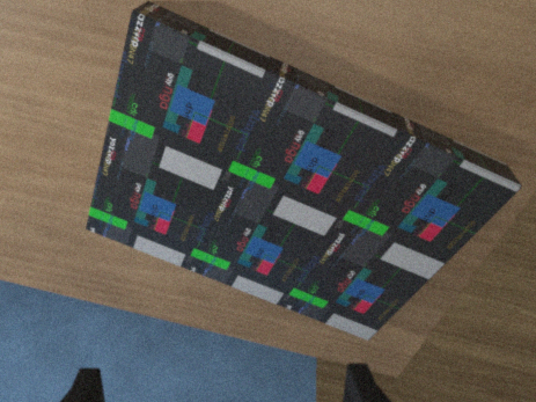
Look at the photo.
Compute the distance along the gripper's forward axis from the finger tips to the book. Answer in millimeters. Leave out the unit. 165
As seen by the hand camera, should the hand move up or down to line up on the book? up
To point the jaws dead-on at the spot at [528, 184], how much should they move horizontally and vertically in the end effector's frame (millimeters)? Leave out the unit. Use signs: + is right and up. (204, 15)
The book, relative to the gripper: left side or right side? right
